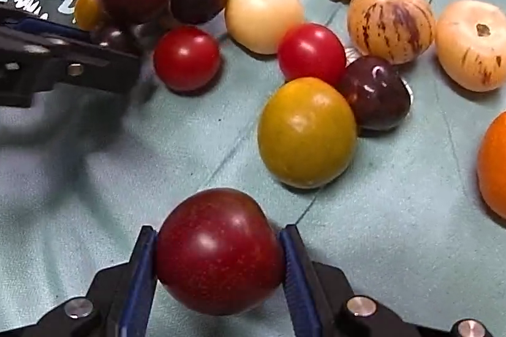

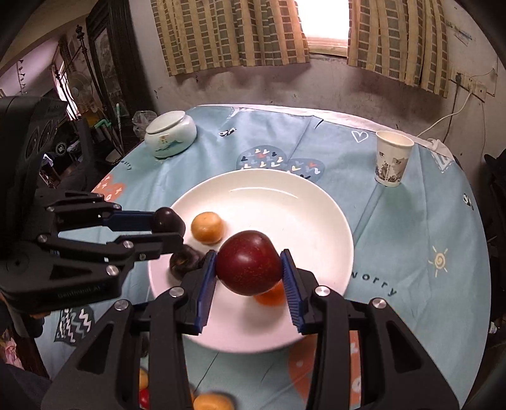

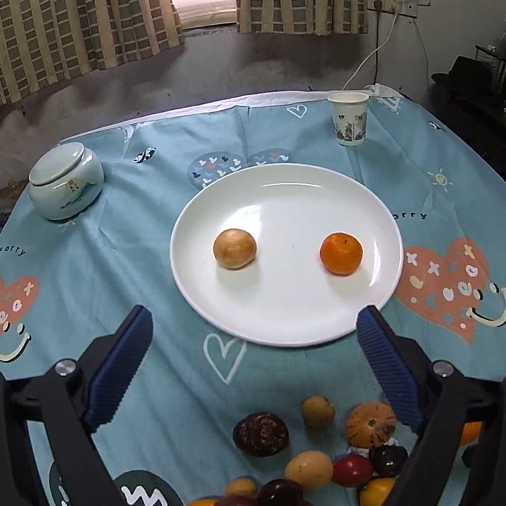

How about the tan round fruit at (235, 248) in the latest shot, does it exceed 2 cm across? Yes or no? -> yes
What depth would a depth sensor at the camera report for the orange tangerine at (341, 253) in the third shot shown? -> 28.5 cm
